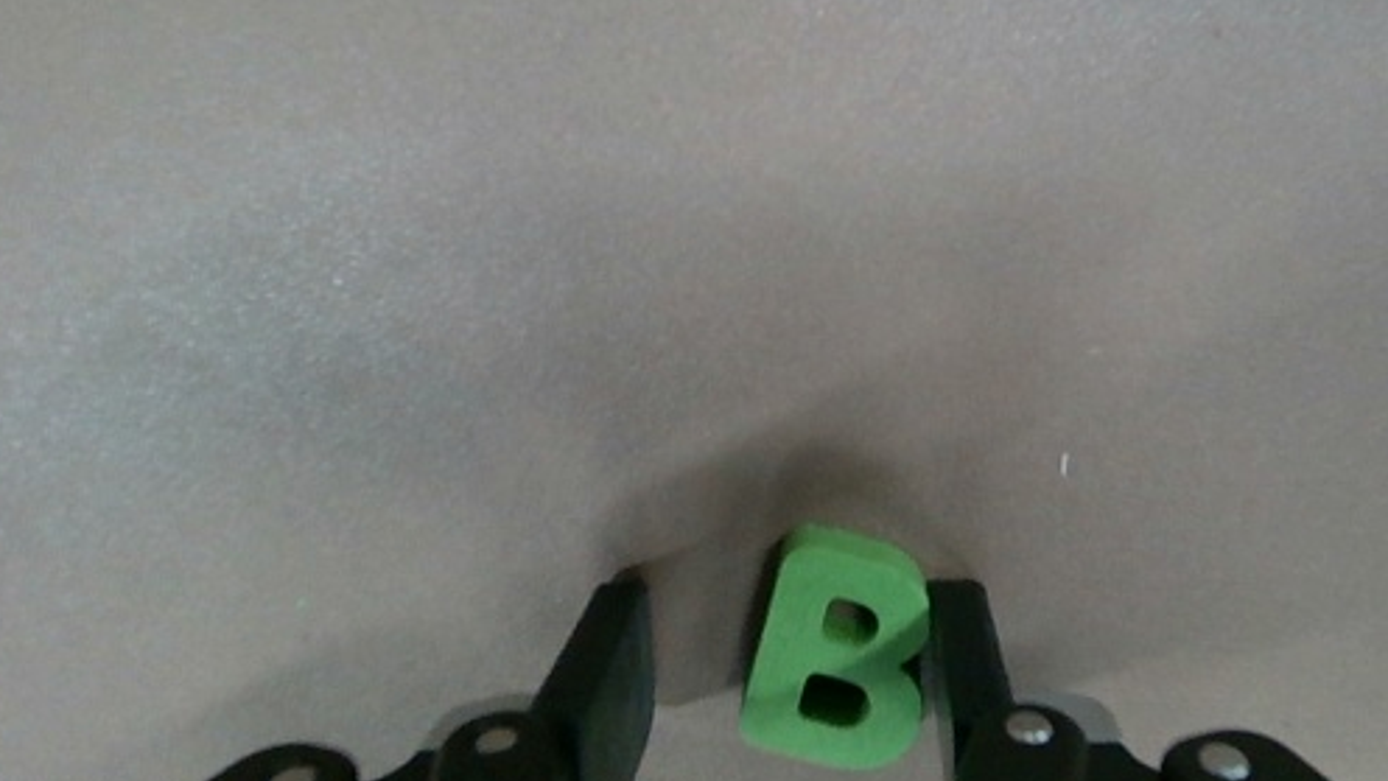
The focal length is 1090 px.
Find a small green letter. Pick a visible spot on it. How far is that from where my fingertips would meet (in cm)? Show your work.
Where the fingertips would meet: pixel (788, 636), depth ≈ 16.4 cm
Small green letter: pixel (832, 698), depth ≈ 15.5 cm
Ahead = object depth − fingertip depth = 15.5 − 16.4 = -0.9 cm
Right of the fingertips ≈ 0.7 cm
Down from the fingertips ≈ 0.6 cm
Distance = √(ahead² + right² + down²) = √((-0.9)² + 0.7² + 0.6²) = 1.3 cm
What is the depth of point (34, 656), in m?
0.162
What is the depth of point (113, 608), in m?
0.160
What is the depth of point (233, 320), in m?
0.153
